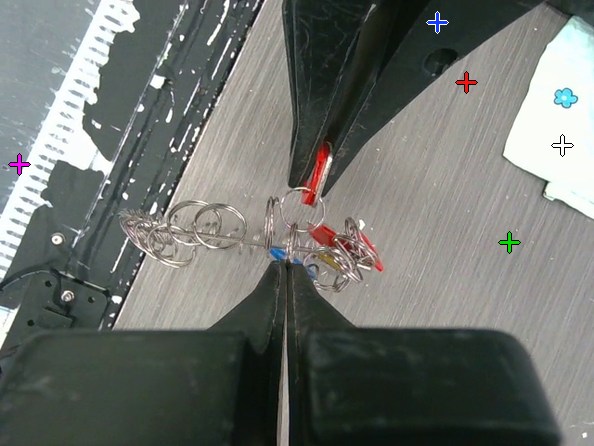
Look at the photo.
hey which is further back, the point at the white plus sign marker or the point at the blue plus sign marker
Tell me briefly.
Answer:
Farther: the point at the white plus sign marker
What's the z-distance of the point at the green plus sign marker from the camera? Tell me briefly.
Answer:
434 millimeters, roughly.
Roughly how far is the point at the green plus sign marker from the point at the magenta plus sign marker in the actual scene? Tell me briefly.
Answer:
Around 526 millimeters.
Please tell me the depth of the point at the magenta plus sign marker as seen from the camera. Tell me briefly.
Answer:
The point at the magenta plus sign marker sits about 332 millimeters away.
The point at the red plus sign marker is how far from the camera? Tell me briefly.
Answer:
408 millimeters.
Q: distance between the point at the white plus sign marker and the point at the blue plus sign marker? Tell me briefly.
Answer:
approx 452 millimeters
